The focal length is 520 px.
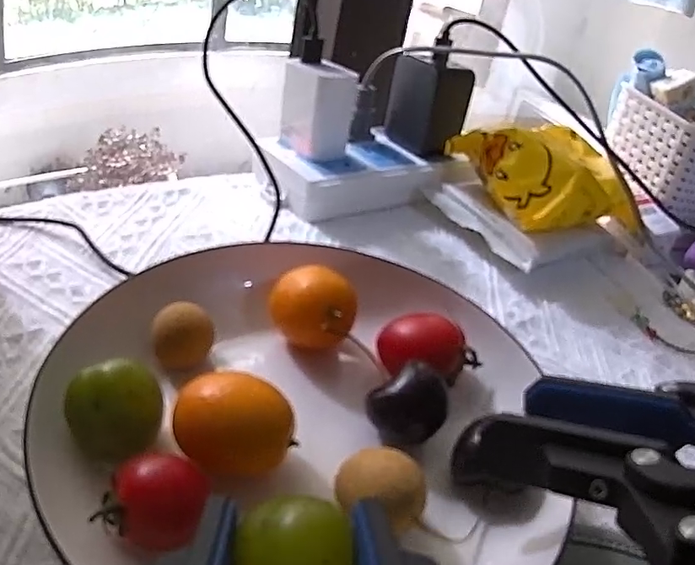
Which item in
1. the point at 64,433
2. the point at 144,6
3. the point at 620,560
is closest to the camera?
the point at 64,433

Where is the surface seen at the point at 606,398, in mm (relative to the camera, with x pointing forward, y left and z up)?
(142, -81, -32)

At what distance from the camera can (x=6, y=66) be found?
1334mm

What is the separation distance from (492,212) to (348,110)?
0.107m

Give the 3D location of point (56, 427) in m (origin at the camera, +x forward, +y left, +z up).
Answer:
(0.133, 0.087, -0.041)

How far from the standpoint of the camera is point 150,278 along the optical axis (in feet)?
0.630

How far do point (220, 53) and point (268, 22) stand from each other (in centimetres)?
25.8

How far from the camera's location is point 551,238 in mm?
306

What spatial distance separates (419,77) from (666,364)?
0.771ft

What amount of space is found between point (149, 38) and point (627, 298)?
1735 millimetres

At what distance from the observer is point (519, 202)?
305 mm

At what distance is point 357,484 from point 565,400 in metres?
0.071

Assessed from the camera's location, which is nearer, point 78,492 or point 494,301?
point 78,492

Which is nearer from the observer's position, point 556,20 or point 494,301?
point 494,301

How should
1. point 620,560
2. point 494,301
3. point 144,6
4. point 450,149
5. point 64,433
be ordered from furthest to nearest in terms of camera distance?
point 144,6
point 450,149
point 494,301
point 620,560
point 64,433

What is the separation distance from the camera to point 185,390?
143mm

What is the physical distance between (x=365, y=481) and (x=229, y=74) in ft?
5.748

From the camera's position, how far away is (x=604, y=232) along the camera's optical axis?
34.3 cm

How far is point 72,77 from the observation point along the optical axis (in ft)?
4.589

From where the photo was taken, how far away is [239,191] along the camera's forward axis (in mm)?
322

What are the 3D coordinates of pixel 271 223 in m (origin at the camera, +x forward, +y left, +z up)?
(0.278, 0.041, 0.032)

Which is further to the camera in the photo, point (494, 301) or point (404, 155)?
point (404, 155)

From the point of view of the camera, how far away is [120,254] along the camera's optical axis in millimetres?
248
